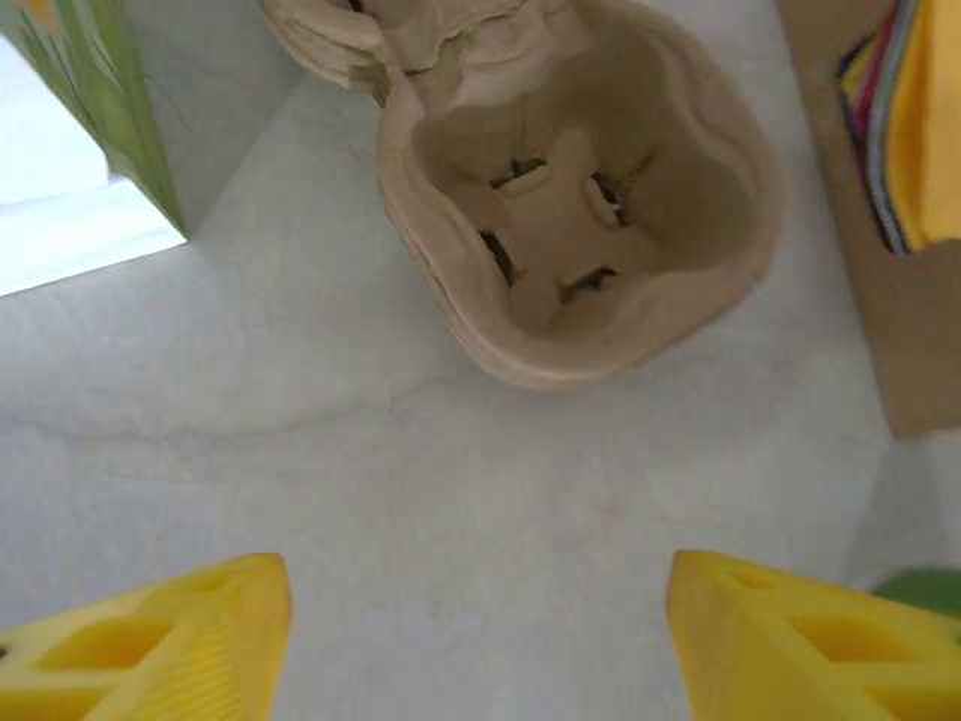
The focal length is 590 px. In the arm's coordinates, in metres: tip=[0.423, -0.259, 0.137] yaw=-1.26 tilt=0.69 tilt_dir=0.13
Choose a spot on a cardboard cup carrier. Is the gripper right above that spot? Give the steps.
Cardboard cup carrier: at (578, 256)
Where the gripper would land: (426, 537)
Gap right in the picture ≈ 0.049 m
Gap up in the picture ≈ 0.094 m
Picture right, in the arm's axes = (cos(yaw), sin(yaw)) = (cos(-1.26), sin(-1.26)) = (0.306, -0.952)
Picture up, in the arm's axes = (-sin(yaw), cos(yaw)) = (0.952, 0.306)
Move = gap right × picture right + gap up × picture up = 0.049 × (0.306, -0.952) + 0.094 × (0.952, 0.306) = (0.104, -0.018) m
New position = tip + move = (0.423, -0.259) + (0.104, -0.018) = (0.527, -0.277) m
Length of the move = √(0.104² + (-0.018)²) = 0.106 m
Lined up (within 0.02 m)? 0.106 ≥ 0.02, so no
